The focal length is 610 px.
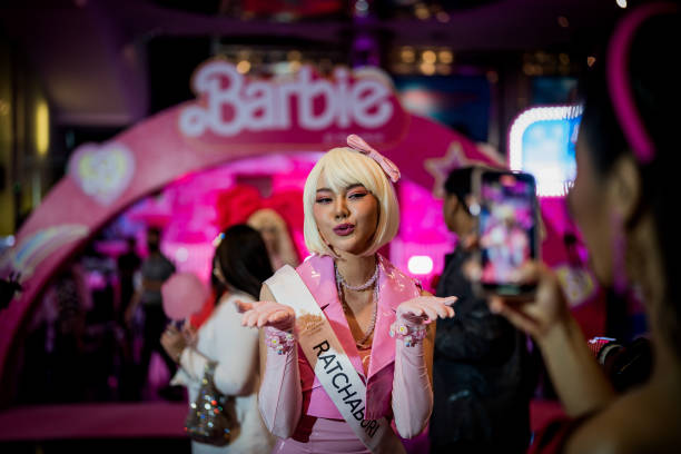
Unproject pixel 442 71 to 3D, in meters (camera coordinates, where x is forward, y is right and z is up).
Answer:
(11.95, 2.00, 3.04)

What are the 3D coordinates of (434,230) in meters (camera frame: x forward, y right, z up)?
(8.37, 1.29, -0.05)

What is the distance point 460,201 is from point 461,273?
39cm

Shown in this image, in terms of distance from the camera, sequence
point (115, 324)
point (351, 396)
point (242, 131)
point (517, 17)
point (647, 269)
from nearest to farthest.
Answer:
point (647, 269) < point (351, 396) < point (242, 131) < point (115, 324) < point (517, 17)

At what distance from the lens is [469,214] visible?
2.84 m

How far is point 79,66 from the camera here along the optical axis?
10.8m

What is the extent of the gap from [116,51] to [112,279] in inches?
159

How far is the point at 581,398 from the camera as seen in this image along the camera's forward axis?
1060 mm

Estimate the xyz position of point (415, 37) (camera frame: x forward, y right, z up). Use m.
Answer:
(11.34, 1.40, 3.53)

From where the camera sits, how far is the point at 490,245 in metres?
0.98

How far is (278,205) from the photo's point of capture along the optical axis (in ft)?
17.3

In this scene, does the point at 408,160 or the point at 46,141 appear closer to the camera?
the point at 408,160

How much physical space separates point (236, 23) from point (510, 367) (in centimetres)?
978

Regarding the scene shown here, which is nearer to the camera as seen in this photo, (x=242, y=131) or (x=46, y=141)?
(x=242, y=131)

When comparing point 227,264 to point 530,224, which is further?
point 227,264

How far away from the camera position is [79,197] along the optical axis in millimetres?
6008

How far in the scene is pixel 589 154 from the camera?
3.30 feet

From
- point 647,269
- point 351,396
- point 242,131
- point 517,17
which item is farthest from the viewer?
point 517,17

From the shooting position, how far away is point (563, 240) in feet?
19.1

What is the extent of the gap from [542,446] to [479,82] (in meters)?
11.7

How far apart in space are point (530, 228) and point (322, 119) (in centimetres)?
519

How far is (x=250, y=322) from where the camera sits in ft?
4.91

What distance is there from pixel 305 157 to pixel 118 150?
305cm
